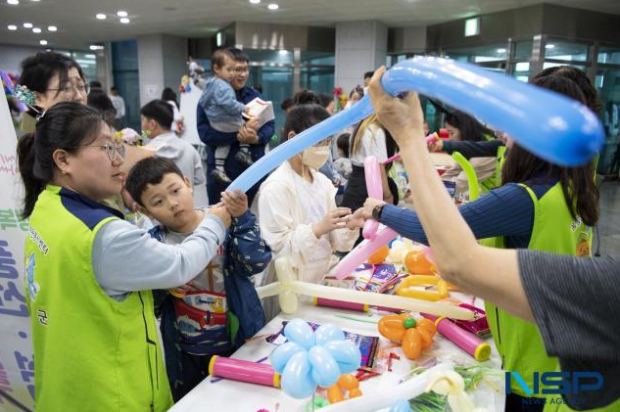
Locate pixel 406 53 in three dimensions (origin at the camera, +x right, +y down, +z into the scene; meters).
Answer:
(2.12, -3.35, 9.58)

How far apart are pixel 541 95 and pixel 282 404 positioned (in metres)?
1.03

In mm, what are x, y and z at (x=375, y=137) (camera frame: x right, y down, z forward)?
(479, -501, 3195)

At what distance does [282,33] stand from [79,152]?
9.04 metres

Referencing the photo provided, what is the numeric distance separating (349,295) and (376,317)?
6.4 inches

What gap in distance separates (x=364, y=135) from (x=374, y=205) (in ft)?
5.70

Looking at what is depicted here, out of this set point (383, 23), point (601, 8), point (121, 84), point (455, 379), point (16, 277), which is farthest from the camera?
point (121, 84)

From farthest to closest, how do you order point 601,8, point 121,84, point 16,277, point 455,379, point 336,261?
point 121,84
point 601,8
point 336,261
point 16,277
point 455,379

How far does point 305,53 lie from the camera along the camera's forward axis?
389 inches

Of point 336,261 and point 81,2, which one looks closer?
point 336,261

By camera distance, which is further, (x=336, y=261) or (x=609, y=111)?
(x=609, y=111)

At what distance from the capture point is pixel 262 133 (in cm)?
312

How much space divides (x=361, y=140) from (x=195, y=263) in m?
2.21

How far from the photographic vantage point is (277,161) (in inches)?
49.4

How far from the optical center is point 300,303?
5.99ft

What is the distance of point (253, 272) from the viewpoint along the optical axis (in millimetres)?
1481

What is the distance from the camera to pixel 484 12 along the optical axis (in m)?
7.78

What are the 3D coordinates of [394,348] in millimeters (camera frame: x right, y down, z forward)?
(287, 488, 1494)

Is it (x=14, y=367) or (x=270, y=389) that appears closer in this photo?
(x=270, y=389)

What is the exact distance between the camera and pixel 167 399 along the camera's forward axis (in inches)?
53.1

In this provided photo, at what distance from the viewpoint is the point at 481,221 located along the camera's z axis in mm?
1182

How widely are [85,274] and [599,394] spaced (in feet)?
3.80

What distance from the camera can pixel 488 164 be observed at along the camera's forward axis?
121 inches
